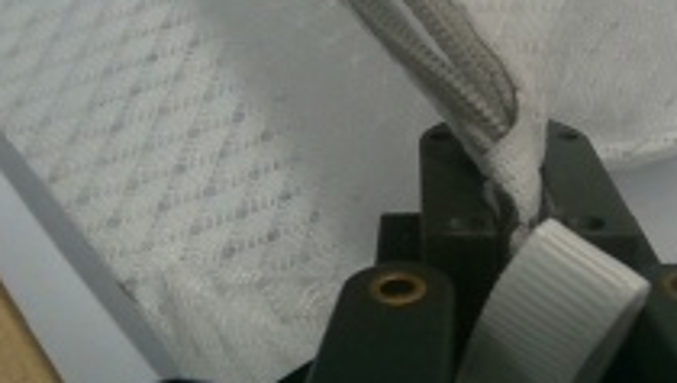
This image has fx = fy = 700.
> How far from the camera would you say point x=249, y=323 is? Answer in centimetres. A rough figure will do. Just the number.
12
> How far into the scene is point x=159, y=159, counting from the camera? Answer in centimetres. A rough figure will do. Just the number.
15
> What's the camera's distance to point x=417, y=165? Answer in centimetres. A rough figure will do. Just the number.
14
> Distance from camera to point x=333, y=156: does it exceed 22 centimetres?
No
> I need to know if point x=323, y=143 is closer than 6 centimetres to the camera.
No
